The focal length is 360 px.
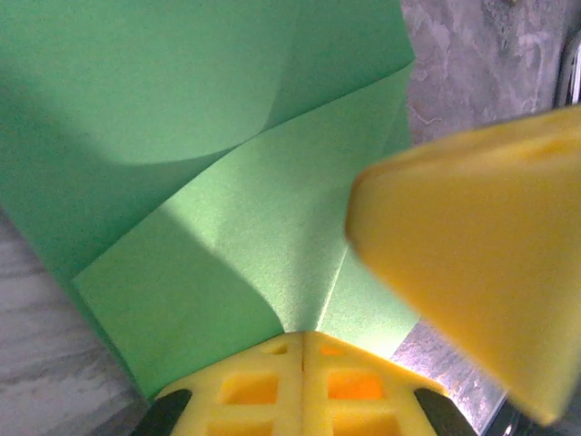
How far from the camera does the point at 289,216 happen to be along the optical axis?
0.08m

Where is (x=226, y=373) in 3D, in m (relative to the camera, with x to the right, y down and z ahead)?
(-0.013, 0.030, 0.069)

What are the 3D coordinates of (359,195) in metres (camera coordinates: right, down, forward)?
(0.011, -0.004, 0.064)

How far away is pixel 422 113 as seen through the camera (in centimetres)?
11.5

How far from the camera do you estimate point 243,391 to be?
0.07 metres

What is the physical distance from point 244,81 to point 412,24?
0.207 ft

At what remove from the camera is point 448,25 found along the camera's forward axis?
0.12 metres

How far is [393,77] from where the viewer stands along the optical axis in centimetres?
9.7

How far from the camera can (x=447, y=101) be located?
4.90 inches

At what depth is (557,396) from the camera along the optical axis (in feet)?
0.14

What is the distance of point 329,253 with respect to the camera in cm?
9.2

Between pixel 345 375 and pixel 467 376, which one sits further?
pixel 467 376

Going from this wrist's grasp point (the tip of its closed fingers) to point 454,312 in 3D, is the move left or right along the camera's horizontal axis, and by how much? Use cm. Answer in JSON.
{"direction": "right", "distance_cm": 2.2}

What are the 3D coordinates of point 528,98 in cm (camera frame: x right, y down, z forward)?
(12.3, -6.3, 18.6)

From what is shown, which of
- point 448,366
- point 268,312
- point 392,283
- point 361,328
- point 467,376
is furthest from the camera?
point 467,376

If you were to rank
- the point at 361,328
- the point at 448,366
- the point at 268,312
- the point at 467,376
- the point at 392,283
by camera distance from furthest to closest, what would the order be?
the point at 467,376, the point at 448,366, the point at 361,328, the point at 268,312, the point at 392,283

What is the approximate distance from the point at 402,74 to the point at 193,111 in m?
0.07

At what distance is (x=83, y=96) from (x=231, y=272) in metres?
0.04

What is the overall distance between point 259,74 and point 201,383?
59 mm

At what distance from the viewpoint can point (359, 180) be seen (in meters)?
0.07

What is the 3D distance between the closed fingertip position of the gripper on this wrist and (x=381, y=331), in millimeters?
38

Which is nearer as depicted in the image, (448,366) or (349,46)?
(349,46)

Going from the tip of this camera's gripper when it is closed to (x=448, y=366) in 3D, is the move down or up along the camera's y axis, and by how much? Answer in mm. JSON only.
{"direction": "down", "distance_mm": 41}

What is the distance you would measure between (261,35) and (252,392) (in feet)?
0.23

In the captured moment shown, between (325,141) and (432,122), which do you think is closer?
(325,141)

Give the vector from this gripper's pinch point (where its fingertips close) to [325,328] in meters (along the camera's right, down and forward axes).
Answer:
(0.007, -0.005, 0.005)

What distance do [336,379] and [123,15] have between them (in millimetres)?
72
